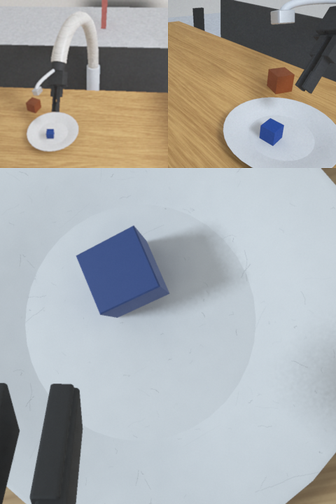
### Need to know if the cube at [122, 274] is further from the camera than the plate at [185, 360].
no

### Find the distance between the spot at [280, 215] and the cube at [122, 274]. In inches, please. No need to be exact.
3 inches

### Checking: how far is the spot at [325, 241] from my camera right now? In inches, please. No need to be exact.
8 inches

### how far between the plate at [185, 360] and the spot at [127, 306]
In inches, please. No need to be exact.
2 inches

